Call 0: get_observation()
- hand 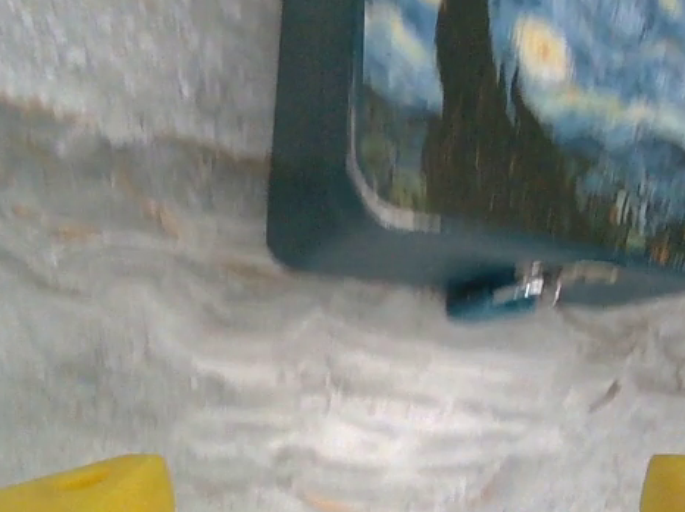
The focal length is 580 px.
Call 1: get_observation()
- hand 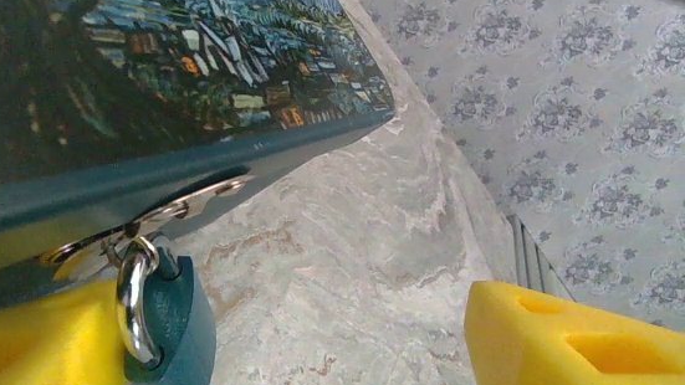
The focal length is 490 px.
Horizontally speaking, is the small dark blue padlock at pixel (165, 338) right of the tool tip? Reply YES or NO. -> NO
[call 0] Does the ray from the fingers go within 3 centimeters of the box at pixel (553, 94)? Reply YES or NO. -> NO
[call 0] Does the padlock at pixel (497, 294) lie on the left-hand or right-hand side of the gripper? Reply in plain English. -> To grasp the padlock at pixel (497, 294), the jaws have to slide right.
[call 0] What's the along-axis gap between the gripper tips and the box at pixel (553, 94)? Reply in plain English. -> The fingertips would come level with the box at pixel (553, 94) after a forward move of 10.6 centimeters.
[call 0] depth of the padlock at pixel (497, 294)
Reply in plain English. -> The estimated depth of the padlock at pixel (497, 294) from the camera is 20.1 centimeters.
